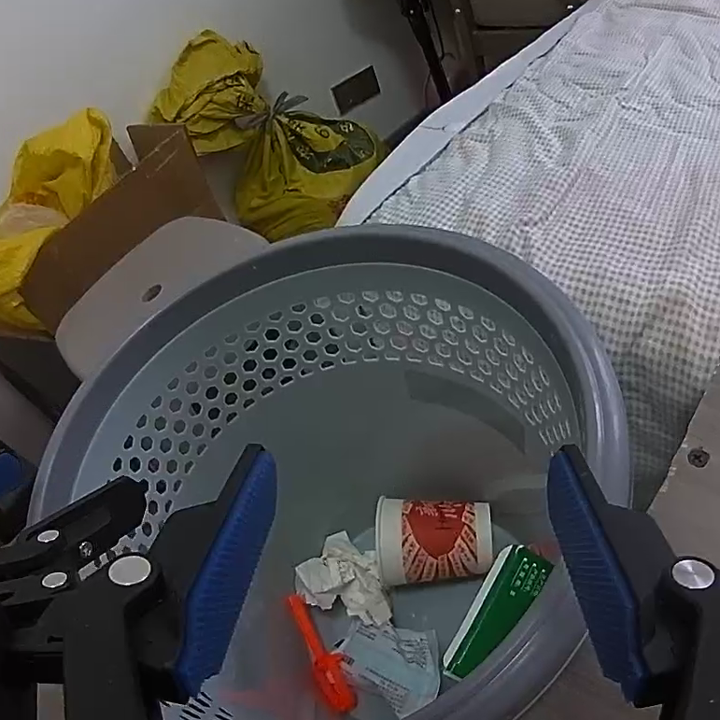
Input: i need the depth for the red-and-white paper cup at <426, 540>
a) 14.9 inches b) 8.2 inches
Output: a)
Input: i need the depth for the grey perforated basket at <389, 359>
a) 6.5 inches b) 9.4 inches c) 4.5 inches d) 13.7 inches
Output: d)
Input: Can you estimate how wide the red-and-white paper cup at <426, 540> actually is?
a) 5.2 inches b) 1.9 inches c) 3.1 inches d) 1.1 inches
Output: c)
Input: Work out how far the grey perforated basket at <389, 359> is from the red-and-white paper cup at <426, 540>.
a) 8.1 inches b) 3.4 inches c) 5.2 inches d) 2.2 inches
Output: c)
